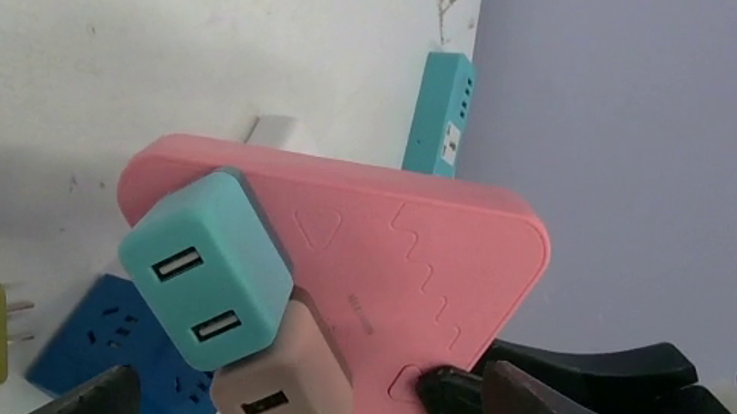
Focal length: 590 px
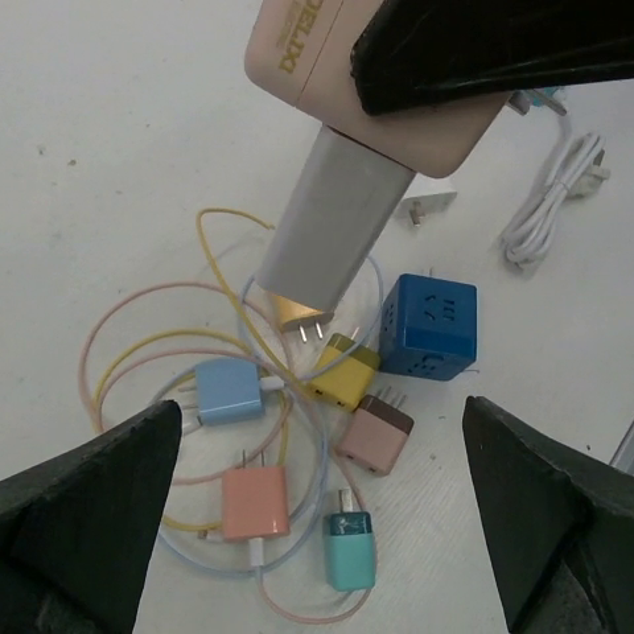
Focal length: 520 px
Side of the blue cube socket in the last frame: right.
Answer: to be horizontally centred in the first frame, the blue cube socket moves right.
